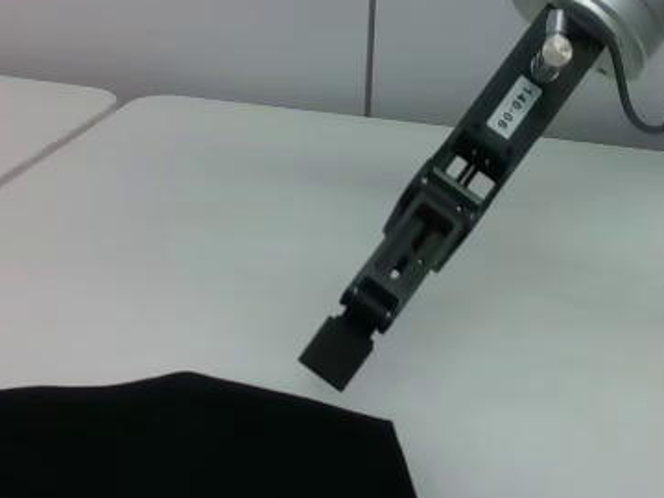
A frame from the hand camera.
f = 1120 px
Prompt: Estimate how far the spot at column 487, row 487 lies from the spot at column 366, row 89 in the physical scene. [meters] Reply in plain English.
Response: approx 0.414 metres

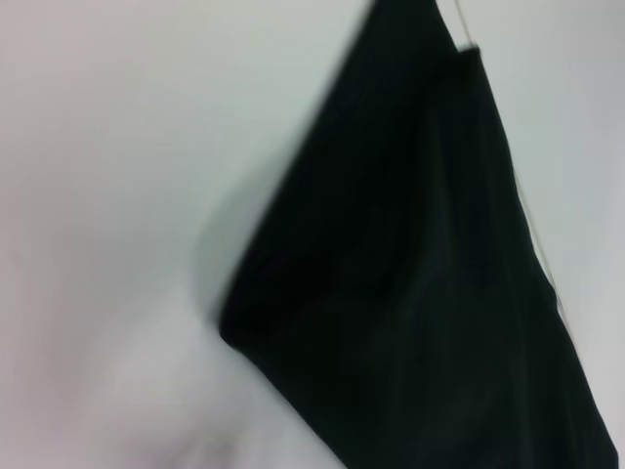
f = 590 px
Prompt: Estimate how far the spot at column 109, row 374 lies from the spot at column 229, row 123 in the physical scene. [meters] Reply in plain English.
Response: approx 0.080 metres

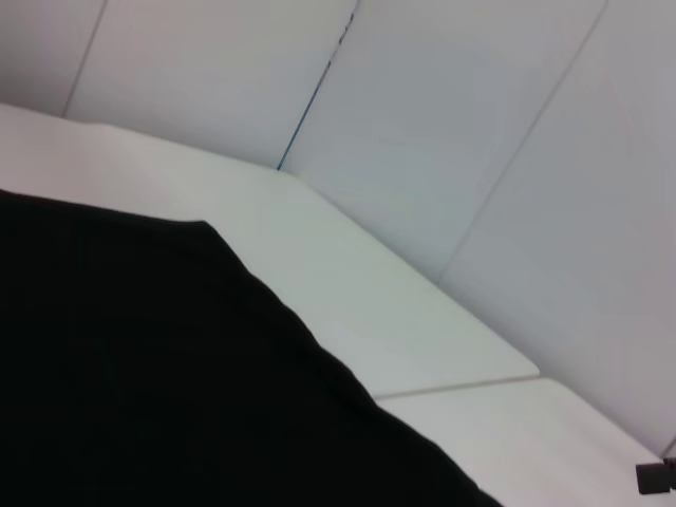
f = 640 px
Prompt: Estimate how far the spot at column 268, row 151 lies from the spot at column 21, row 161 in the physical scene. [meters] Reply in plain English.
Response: approx 0.517 metres

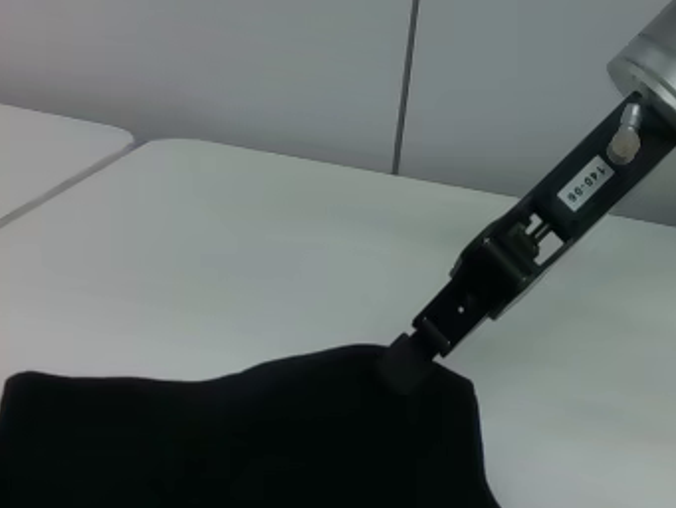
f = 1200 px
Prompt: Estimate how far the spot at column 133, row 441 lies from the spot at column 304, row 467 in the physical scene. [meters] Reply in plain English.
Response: approx 0.061 metres

